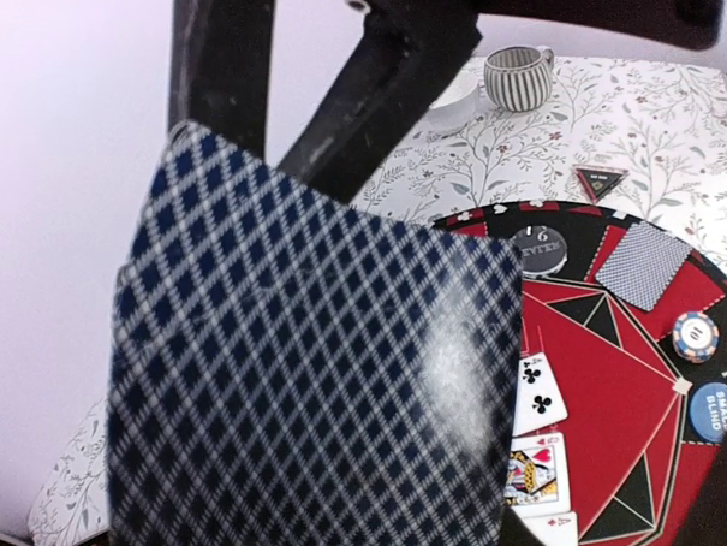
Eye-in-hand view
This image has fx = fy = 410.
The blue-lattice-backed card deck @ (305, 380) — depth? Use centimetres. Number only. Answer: 5.1
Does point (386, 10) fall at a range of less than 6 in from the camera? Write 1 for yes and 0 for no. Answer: 1
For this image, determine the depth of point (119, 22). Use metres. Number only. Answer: 0.419
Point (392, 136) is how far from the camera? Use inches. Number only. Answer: 2.8
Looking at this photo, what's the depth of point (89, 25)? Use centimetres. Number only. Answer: 38.8
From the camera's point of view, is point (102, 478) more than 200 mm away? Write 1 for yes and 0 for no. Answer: 1
